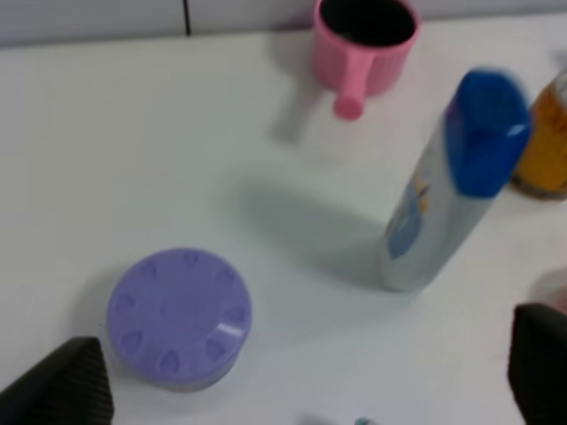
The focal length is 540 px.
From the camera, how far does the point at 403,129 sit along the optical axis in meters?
0.472

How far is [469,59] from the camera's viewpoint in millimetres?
528

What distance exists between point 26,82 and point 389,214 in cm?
34.0

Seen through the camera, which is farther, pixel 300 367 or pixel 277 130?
pixel 277 130

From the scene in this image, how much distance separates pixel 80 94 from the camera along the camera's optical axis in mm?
481

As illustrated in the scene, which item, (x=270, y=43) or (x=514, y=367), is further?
(x=270, y=43)

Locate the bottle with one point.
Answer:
[452,186]

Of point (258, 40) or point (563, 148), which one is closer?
point (563, 148)

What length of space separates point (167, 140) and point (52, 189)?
0.098 metres

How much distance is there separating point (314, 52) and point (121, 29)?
0.599 feet

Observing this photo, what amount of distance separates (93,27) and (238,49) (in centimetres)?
13.5

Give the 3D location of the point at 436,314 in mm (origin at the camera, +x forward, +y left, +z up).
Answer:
(370, -105, -72)

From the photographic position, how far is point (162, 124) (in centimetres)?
46.4

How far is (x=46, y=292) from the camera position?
0.369 meters

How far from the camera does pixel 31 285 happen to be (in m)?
0.371

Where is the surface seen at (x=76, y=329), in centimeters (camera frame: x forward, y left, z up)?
(35.4, 13.4, -7.9)

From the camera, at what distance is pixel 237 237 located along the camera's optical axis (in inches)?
15.75

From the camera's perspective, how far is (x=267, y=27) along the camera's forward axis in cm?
53.8
